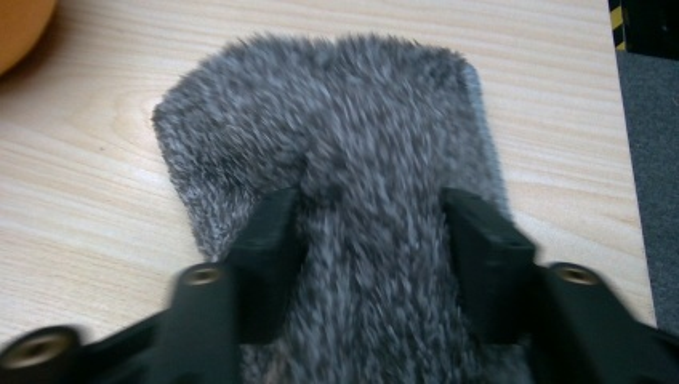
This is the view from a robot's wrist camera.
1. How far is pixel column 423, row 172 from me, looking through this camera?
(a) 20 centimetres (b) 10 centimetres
b
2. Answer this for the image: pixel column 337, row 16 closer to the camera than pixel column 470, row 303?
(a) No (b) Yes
a
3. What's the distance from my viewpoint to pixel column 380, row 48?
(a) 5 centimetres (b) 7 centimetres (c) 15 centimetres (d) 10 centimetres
c
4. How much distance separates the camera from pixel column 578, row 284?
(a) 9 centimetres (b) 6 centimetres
b
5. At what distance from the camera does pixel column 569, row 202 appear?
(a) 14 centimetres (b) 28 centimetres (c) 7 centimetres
a
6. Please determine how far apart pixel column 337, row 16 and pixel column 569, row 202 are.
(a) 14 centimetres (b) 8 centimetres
a
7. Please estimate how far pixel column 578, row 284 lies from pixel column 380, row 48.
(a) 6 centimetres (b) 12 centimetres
b
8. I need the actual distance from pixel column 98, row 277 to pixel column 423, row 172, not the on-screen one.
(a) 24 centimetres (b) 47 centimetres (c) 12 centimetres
c
